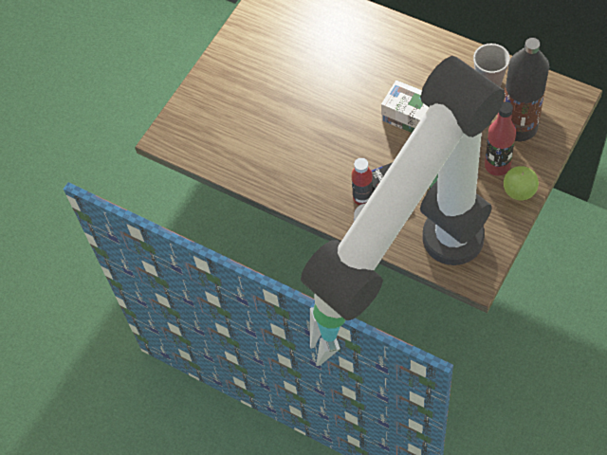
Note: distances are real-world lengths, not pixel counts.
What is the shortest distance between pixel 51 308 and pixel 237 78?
3.411ft

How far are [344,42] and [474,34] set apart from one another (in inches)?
17.07

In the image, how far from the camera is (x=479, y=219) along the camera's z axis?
245.5 centimetres

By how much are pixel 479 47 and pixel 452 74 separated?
68.2 centimetres

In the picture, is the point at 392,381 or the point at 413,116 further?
the point at 413,116

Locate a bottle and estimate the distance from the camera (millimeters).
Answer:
(361, 182), 2568 millimeters

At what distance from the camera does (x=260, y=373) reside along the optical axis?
2.96 metres

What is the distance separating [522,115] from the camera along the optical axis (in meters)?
2.62

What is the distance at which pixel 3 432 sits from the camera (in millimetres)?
3279

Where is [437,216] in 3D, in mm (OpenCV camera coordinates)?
(284, -23, 2454)

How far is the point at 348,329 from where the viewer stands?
238.5 centimetres

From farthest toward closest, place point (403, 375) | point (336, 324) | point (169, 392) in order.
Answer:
point (169, 392), point (403, 375), point (336, 324)

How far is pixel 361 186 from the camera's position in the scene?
258.0 centimetres

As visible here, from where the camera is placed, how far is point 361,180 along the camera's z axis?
2564 mm

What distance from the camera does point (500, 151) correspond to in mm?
2579

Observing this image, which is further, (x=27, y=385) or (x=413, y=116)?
(x=27, y=385)

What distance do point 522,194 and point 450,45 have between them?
0.48 meters

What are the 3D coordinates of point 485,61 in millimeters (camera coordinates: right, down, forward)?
(433, -397, 2765)
